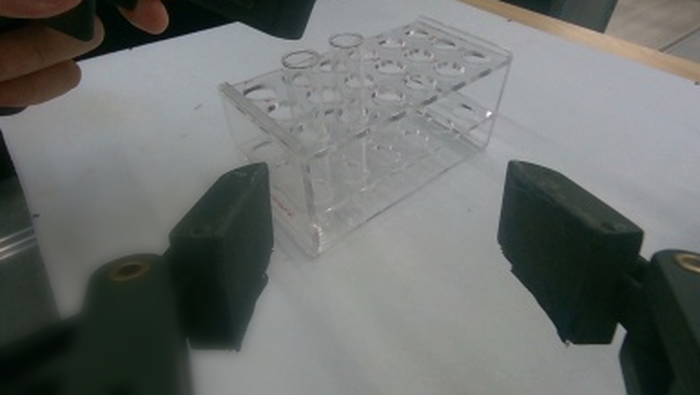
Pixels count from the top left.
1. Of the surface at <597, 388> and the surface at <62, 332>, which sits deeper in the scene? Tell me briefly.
Looks like the surface at <597, 388>.
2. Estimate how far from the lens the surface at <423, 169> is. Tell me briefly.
About 0.27 meters from the camera.
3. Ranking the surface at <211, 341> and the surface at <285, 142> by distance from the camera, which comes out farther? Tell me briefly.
The surface at <285, 142> is further away.
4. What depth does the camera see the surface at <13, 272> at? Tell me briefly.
I'd estimate 1.04 meters.
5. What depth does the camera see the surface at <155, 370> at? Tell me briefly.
Approximately 0.05 meters.
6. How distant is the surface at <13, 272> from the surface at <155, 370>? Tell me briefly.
It comes to 1.31 meters.
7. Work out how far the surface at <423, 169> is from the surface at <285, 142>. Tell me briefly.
Roughly 0.12 meters in a straight line.
